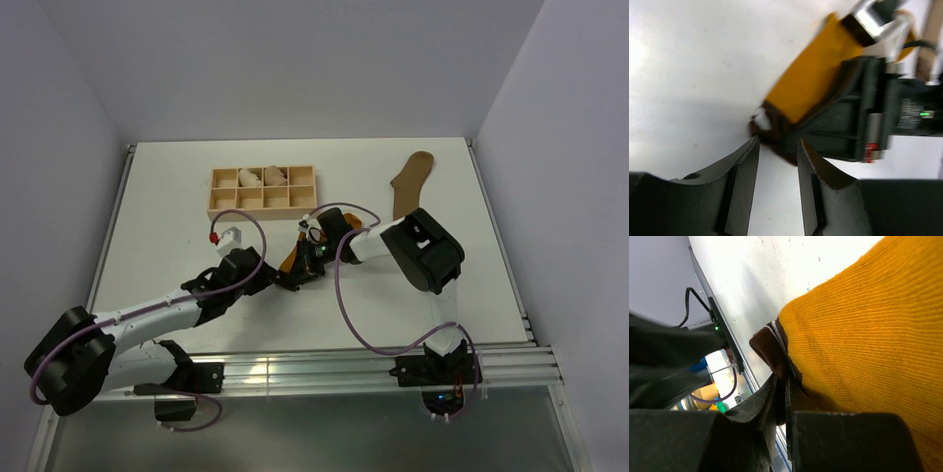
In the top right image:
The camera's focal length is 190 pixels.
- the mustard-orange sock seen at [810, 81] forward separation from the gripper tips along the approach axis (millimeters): 96
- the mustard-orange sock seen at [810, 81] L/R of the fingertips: right
